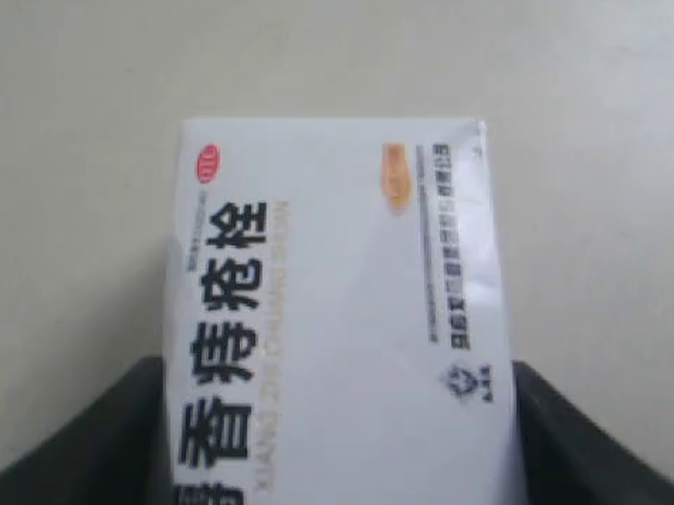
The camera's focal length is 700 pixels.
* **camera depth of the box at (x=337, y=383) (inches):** 3.8
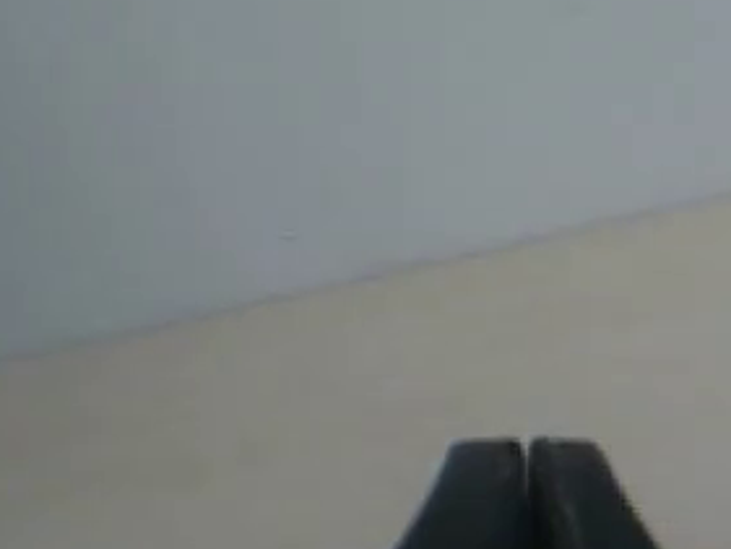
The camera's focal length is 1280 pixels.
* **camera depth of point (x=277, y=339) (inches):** 26.9
